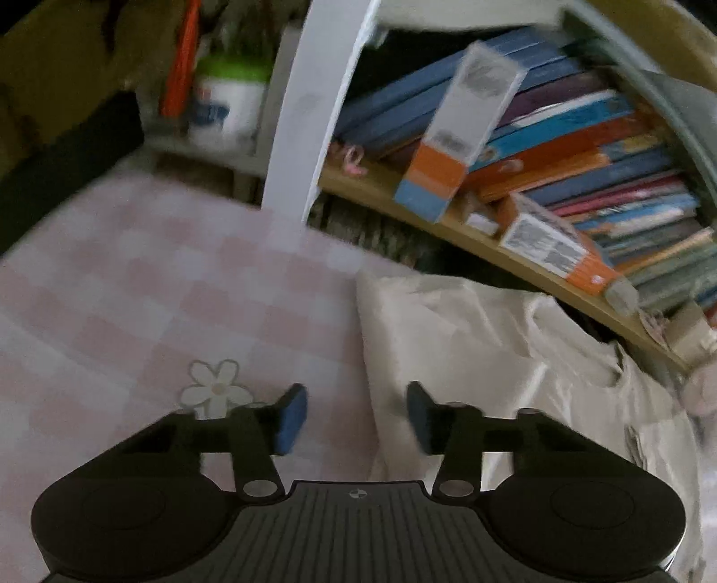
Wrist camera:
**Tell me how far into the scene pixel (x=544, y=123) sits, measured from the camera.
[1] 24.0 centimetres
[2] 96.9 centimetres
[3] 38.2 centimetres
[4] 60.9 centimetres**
[1] 24.0 centimetres

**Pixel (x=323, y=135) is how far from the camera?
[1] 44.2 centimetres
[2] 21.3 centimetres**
[2] 21.3 centimetres

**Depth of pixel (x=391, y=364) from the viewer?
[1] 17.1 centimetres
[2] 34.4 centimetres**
[1] 17.1 centimetres

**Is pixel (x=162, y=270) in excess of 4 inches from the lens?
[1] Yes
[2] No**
[1] Yes

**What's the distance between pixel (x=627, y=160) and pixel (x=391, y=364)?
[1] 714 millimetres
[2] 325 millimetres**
[2] 325 millimetres

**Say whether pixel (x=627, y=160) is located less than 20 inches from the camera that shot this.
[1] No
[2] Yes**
[2] Yes

